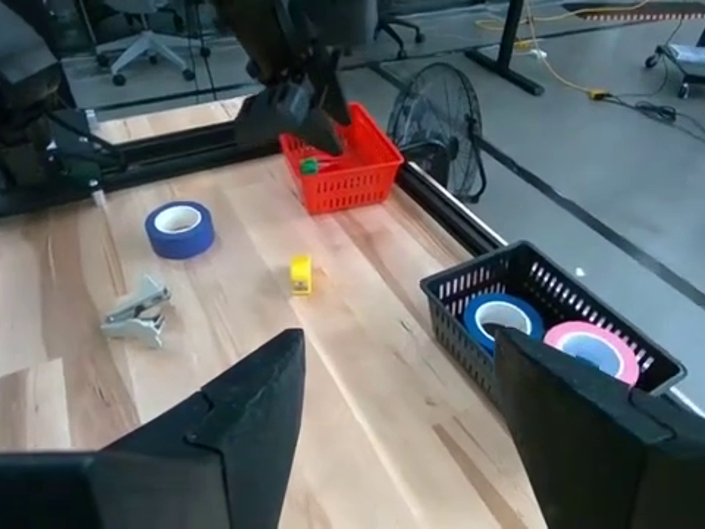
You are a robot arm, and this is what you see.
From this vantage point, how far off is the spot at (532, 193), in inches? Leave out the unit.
83.7
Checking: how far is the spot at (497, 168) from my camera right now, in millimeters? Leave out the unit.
2274
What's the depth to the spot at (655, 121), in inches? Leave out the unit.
106.9
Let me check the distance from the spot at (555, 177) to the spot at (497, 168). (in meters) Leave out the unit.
0.275
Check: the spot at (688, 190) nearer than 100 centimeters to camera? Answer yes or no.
no
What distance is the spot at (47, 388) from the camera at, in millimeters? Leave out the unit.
349
